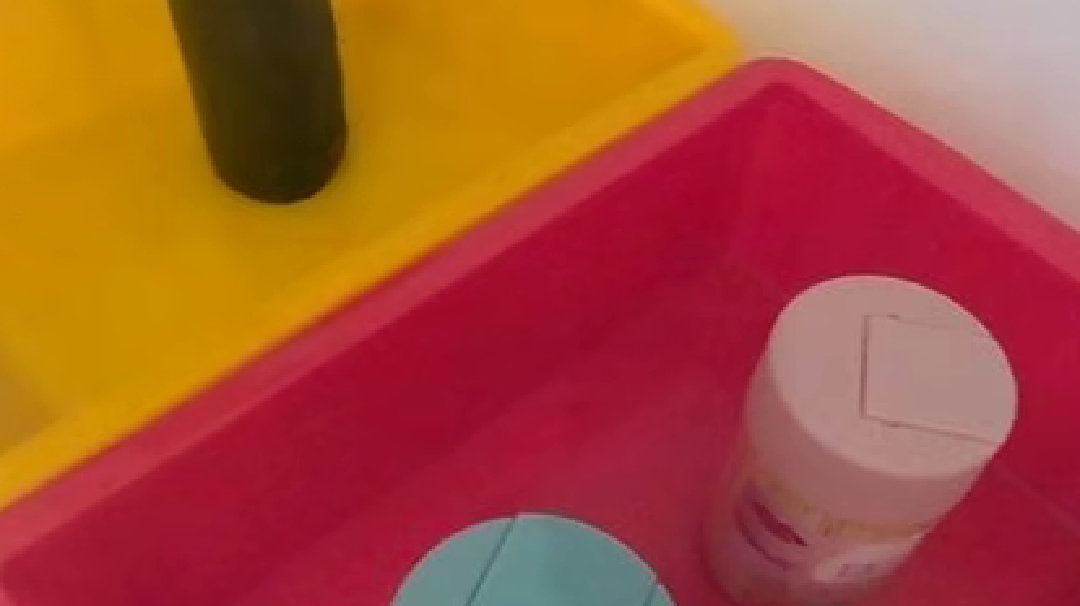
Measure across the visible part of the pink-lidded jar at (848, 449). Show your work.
Real span ≈ 4.7 cm
Opposite edges: (744, 415), (969, 490)
Span in pixels = √((969 − 744)² + (490 − 415)²) = 237 px
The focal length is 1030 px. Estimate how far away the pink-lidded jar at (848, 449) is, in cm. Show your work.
Depth = focal length × real span ÷ span in pixels = 1030 × 4.7 ÷ 237 = 20.4 cm
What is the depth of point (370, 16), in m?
0.396
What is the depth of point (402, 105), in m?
0.371
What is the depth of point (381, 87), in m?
0.376
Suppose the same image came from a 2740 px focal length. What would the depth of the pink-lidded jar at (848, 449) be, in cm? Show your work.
Depth = focal length × real span ÷ span in pixels = 2740 × 4.7 ÷ 237 = 54.3 cm
